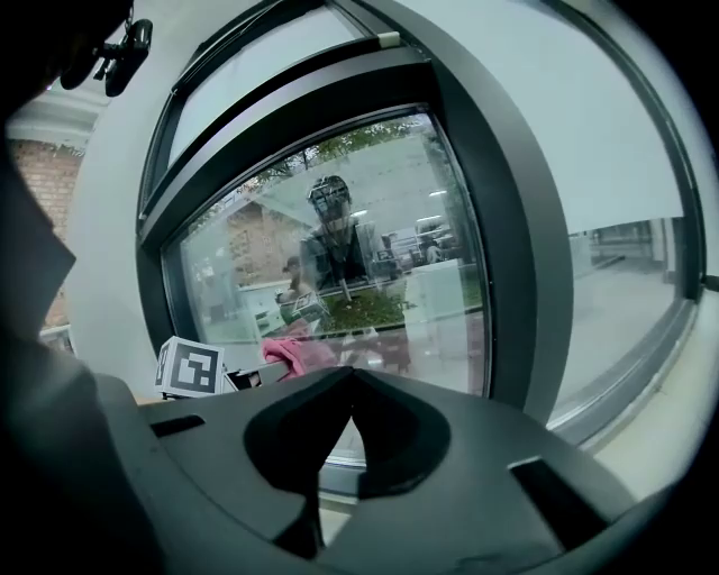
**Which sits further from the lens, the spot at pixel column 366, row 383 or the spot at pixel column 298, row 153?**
the spot at pixel column 298, row 153

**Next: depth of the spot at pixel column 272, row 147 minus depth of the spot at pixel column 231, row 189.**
roughly -73 mm

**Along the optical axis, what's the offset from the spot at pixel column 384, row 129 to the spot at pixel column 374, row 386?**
roughly -173 mm

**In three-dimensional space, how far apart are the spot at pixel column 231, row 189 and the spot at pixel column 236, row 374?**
roughly 397 mm

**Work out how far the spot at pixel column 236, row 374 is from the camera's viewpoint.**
roughly 196 mm

